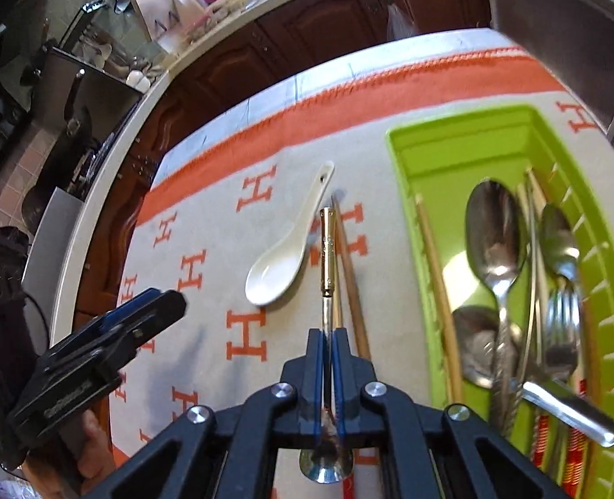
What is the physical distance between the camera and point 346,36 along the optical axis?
66.3cm

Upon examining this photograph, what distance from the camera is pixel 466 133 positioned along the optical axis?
0.15 metres

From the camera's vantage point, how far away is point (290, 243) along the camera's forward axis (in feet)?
0.73

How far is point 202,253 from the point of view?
28.3cm

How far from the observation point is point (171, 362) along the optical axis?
0.805 feet

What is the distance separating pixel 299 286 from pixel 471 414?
0.519 ft

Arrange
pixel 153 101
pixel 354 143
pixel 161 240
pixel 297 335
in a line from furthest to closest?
pixel 153 101, pixel 161 240, pixel 354 143, pixel 297 335

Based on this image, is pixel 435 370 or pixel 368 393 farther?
pixel 435 370

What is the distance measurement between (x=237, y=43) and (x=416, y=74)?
72.3cm

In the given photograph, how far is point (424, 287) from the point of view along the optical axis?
0.376 ft

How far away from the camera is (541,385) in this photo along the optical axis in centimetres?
9.0

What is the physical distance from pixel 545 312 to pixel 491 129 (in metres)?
0.13

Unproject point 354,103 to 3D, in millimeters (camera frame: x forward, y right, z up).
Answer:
(266, 49, 163)

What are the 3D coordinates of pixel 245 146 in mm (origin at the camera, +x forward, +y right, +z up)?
(330, -82, 134)

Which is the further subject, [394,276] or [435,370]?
[394,276]

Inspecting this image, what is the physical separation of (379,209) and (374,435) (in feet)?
0.54

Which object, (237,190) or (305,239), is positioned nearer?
(305,239)

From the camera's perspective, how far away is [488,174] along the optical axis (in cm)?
16.2

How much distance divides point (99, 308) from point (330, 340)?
1.770 ft

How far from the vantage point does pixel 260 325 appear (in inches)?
8.18

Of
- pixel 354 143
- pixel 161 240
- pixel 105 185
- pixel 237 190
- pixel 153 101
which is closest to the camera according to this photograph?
pixel 354 143

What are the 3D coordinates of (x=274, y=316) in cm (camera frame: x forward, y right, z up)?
(20.4, -2.5, -5.2)

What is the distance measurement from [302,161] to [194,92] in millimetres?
841
